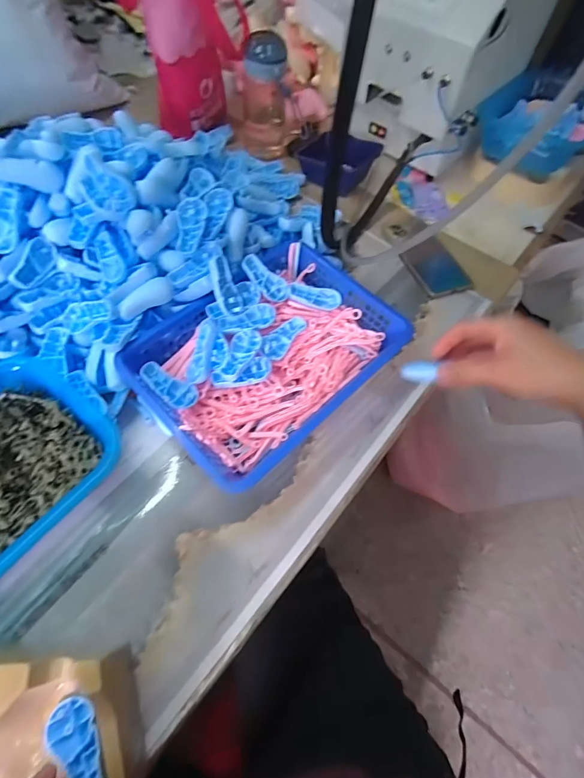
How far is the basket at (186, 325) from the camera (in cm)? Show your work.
Opposite edges: (172, 436), (348, 274)
Real span ≈ 29.3 cm
Apparent span = sqrt((348 - 172)^2 + (436 - 274)^2) = 239 px
Focal length ≈ 370 px
Depth = focal length * real span / apparent span = 370 * 29.3 / 239 = 45.4 cm
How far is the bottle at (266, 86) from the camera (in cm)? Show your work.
Opposite edges: (264, 30), (264, 158)
Real span ≈ 22.2 cm
Apparent span = 158 - 30 = 128 px
Depth = focal length * real span / apparent span = 370 * 22.2 / 128 = 64.2 cm
